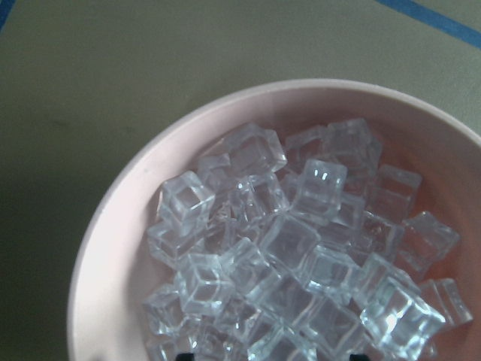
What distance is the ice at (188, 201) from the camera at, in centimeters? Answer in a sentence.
The ice at (188, 201) appears at a camera distance of 17.8 centimeters.
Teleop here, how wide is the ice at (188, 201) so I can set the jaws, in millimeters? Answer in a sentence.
The real-world width of the ice at (188, 201) is close to 31 millimeters.
